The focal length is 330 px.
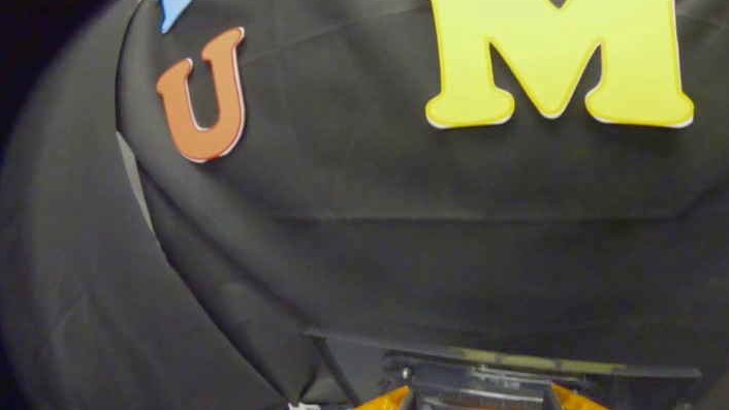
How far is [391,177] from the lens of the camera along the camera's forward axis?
20.56 inches

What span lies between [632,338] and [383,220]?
1.996 ft

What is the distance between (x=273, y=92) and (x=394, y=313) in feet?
1.880

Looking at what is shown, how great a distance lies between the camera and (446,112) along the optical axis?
433 mm

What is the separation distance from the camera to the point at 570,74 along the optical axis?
335 mm

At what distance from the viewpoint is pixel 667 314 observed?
0.422m

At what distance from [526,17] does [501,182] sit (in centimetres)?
27.9

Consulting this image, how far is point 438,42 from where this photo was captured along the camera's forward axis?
0.392m

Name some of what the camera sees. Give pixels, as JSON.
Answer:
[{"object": "clear lid", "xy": [478, 392]}]

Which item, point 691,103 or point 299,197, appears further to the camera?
point 299,197

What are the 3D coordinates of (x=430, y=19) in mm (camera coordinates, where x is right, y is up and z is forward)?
(55, 295, 382)

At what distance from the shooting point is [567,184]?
40.7cm

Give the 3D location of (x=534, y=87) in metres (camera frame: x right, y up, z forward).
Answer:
(0.197, 0.184, 0.364)

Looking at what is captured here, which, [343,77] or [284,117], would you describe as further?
[284,117]

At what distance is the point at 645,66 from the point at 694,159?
179mm

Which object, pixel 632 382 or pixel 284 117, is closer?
pixel 632 382

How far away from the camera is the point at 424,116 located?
45.2 centimetres

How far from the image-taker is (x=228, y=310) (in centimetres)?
86.5
